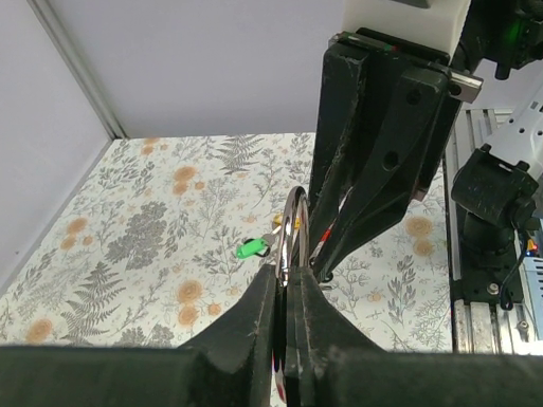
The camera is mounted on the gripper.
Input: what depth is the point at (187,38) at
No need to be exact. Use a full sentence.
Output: The point at (187,38) has a depth from the camera of 80 cm.
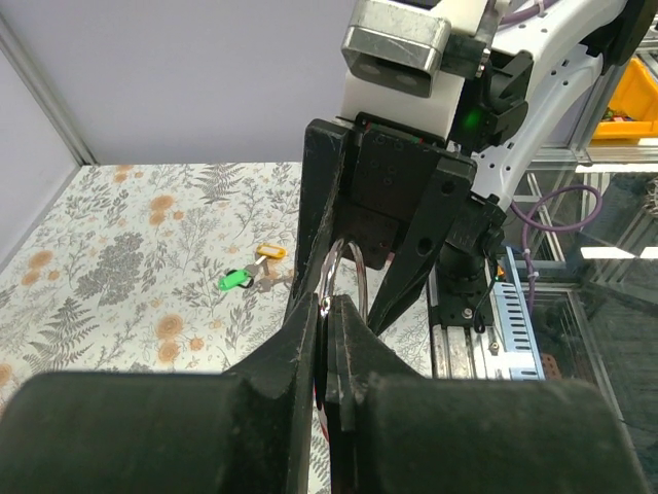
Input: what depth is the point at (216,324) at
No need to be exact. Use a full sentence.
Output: The point at (216,324) has a depth from the camera of 57 cm.
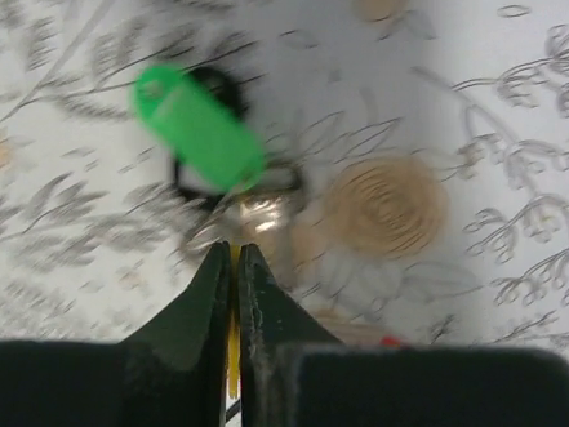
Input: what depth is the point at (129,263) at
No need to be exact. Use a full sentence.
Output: The point at (129,263) has a depth from the camera of 19 cm.
